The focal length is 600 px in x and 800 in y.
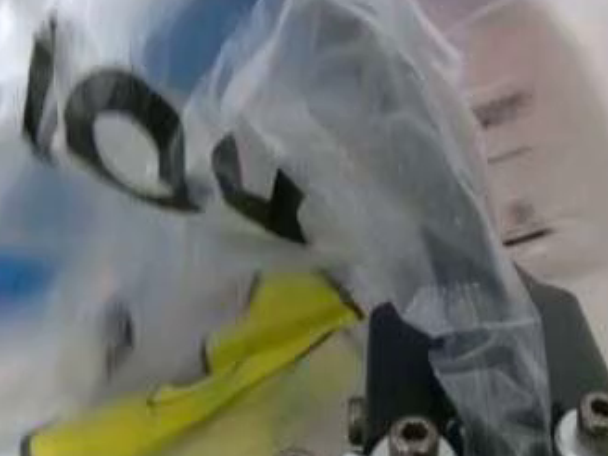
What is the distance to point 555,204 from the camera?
399mm

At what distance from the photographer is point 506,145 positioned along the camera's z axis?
0.40 metres

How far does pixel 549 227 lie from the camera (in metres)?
0.41

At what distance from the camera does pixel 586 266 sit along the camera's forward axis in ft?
1.34

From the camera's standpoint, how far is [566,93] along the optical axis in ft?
1.21

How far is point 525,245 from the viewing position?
41.9 centimetres

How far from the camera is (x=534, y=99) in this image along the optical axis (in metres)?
0.38

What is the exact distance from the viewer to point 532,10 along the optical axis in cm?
35.7

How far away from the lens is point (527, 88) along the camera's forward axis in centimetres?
37.6
